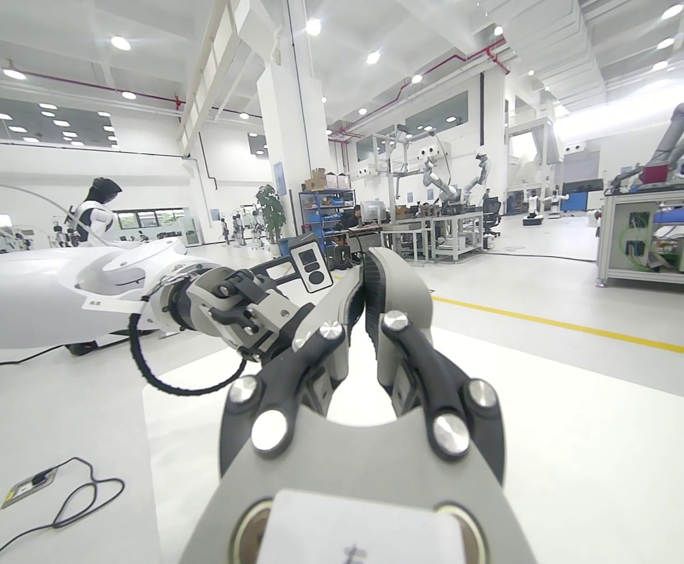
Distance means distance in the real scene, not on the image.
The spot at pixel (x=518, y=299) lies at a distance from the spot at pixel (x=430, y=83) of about six hundred fifty-two centimetres.
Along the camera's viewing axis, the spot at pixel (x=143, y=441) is one hundred twenty-nine centimetres out.
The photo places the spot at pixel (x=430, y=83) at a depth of six hundred thirty-four centimetres.
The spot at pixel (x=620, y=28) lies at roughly four hundred thirty-seven centimetres from the camera.
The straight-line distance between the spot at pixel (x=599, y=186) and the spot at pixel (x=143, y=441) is eight hundred sixty-nine centimetres.
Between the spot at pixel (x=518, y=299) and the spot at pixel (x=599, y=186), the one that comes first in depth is the spot at pixel (x=518, y=299).
